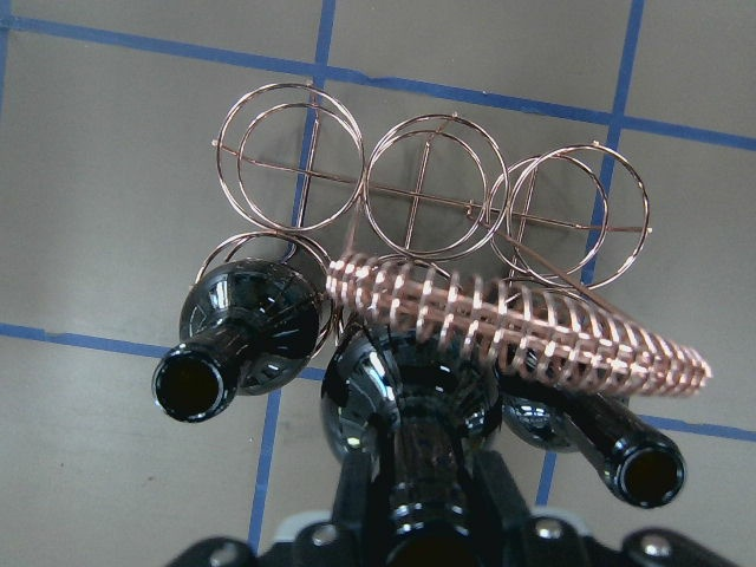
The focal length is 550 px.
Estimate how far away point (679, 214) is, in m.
0.44
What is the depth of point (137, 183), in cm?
42.8
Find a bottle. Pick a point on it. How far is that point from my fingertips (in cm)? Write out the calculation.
Where the fingertips would meet: pixel (422, 484), depth ≈ 16.0 cm
Bottle: pixel (251, 315), depth ≈ 24.2 cm
Forward = object depth - fingertip depth = 24.2 - 16.0 = 8.2 cm
Right of the fingertips ≈ -7.0 cm
Down from the fingertips ≈ -4.4 cm
Total distance = √(forward² + right² + down²) = √(8.2² + (-7.0)² + (-4.4)²) = 11.6 cm
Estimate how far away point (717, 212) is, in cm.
44.2
